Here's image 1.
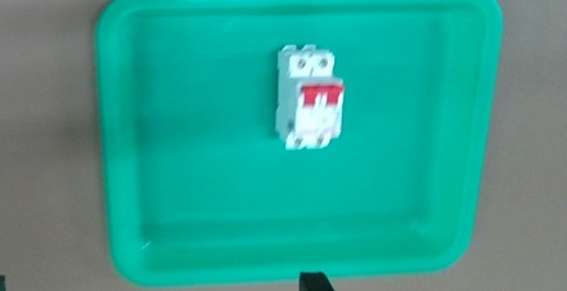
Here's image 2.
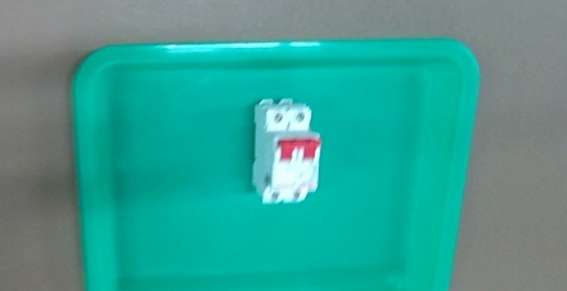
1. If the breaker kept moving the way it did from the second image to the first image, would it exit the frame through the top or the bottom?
The top
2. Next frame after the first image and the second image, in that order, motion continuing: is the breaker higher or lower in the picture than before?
Lower
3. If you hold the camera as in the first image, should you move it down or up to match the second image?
Up
